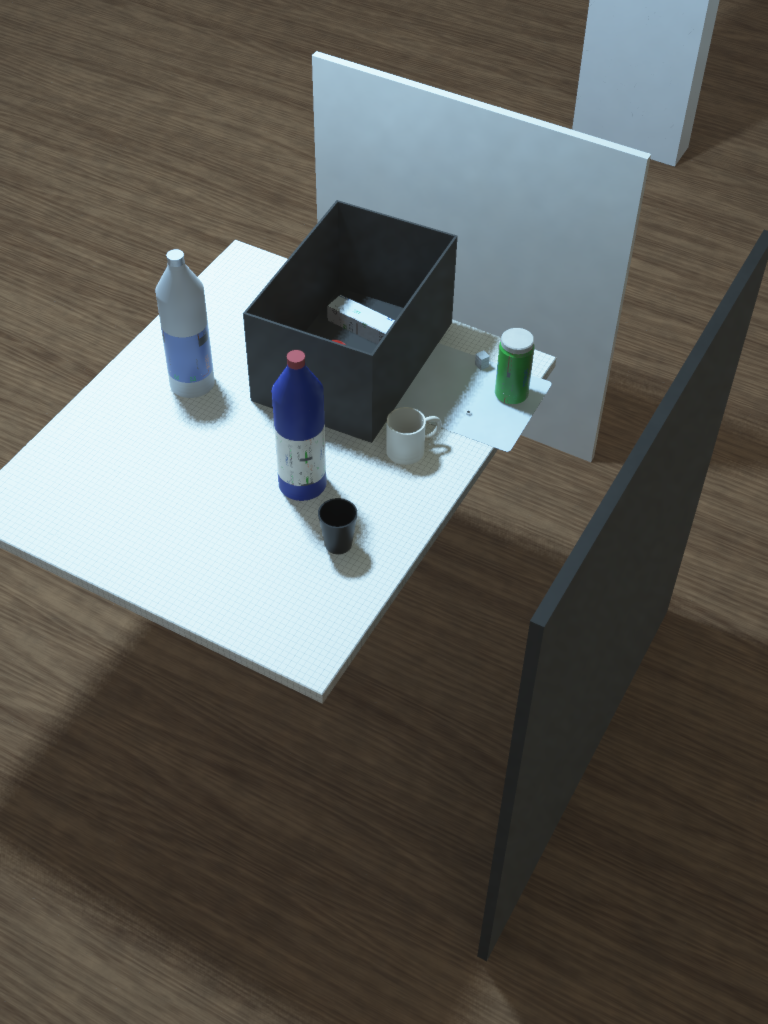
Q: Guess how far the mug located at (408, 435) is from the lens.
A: roughly 2.41 m
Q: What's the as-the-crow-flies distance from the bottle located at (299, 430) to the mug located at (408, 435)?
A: roughly 0.23 m
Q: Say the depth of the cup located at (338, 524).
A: roughly 2.34 m
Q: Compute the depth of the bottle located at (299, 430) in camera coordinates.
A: roughly 2.27 m
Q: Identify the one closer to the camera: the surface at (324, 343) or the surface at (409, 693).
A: the surface at (324, 343)
